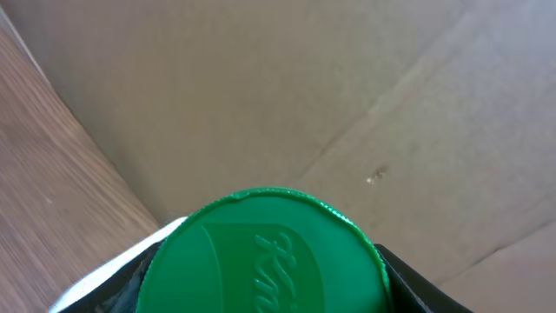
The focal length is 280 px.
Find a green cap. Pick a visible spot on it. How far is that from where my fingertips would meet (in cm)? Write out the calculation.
Where the fingertips would meet: pixel (274, 258), depth ≈ 9.5 cm
Green cap: pixel (267, 253), depth ≈ 7.1 cm
Ahead = object depth − fingertip depth = 7.1 − 9.5 = -2.4 cm
Right of the fingertips ≈ -0.2 cm
Down from the fingertips ≈ -1.0 cm
Distance = √(ahead² + right² + down²) = √((-2.4)² + (-0.2)² + (-1.0)²) = 2.6 cm
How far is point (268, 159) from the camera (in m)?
0.279
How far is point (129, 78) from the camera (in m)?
0.350
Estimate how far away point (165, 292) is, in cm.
6.9
